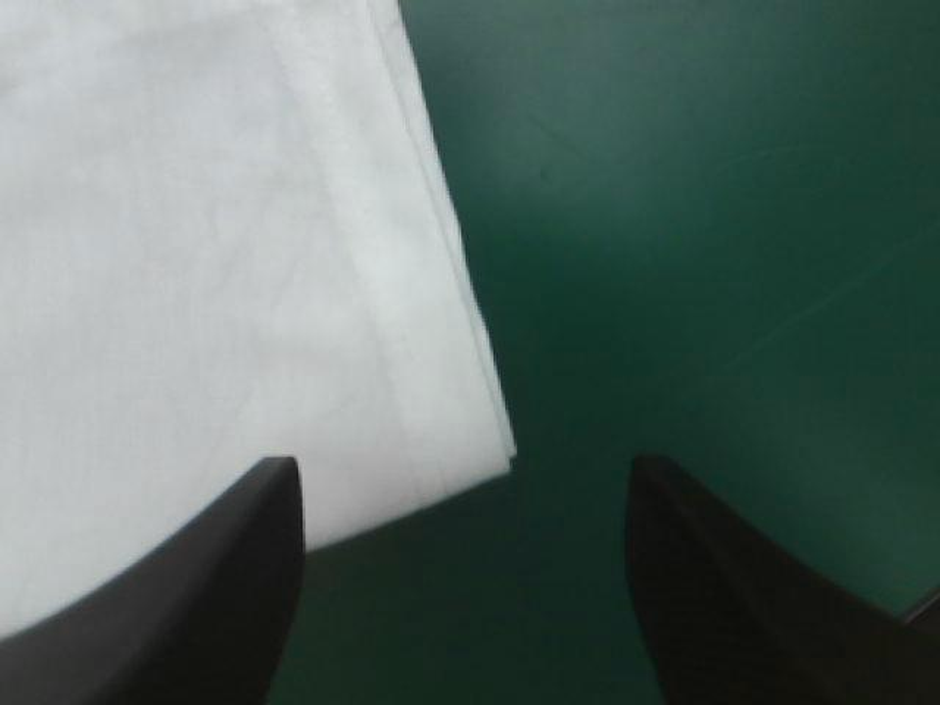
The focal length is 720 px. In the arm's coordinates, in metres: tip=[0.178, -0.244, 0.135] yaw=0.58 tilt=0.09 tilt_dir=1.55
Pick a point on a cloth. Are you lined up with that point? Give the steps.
Cloth: at (191, 266)
Going straight down, the gripper lands at: (457, 379)
Error right in the picture ≈ -0.058 m
Error up in the picture ≈ 0.031 m
Picture right, in the arm's axes = (cos(yaw), sin(yaw)) = (cos(0.58), sin(0.58)) = (0.836, 0.548)
Picture up, in the arm's axes = (-sin(yaw), cos(yaw)) = (-0.548, 0.836)
Move = error right × picture right + error up × picture up = -0.058 × (0.836, 0.548) + 0.031 × (-0.548, 0.836) = (-0.065, -0.006) m
Goal = tip + move = (0.178, -0.244) + (-0.065, -0.006) = (0.113, -0.250) m
Distance to move = √((-0.065)² + (-0.006)²) = 0.065 m
Lined up (within 0.02 m)? 0.065 ≥ 0.02, so no
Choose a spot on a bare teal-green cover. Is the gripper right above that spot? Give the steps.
Bare teal-green cover: at (707, 219)
Going straight down, the gripper lands at: (457, 379)
Error right in the picture ≈ 0.060 m
Error up in the picture ≈ 0.036 m
Picture right, in the arm's axes = (cos(yaw), sin(yaw)) = (cos(0.58), sin(0.58)) = (0.836, 0.548)
Picture up, in the arm's axes = (-sin(yaw), cos(yaw)) = (-0.548, 0.836)
Move = error right × picture right + error up × picture up = 0.060 × (0.836, 0.548) + 0.036 × (-0.548, 0.836) = (0.030, 0.063) m
Goal = tip + move = (0.178, -0.244) + (0.030, 0.063) = (0.208, -0.181) m
Distance to move = √(0.030² + 0.063²) = 0.070 m
Lined up (within 0.02 m)? 0.070 ≥ 0.02, so no
